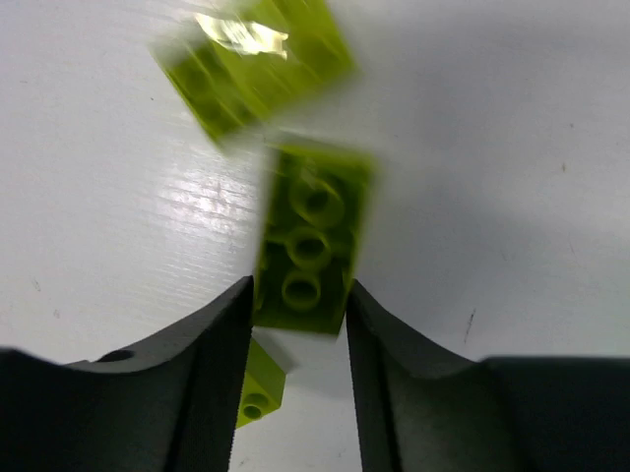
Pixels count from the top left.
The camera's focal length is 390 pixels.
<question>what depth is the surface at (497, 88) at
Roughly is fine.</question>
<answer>Somewhere near 12 centimetres.</answer>
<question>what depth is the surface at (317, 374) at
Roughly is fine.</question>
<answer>Somewhere near 17 centimetres.</answer>
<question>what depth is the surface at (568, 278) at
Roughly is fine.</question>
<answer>Somewhere near 14 centimetres.</answer>
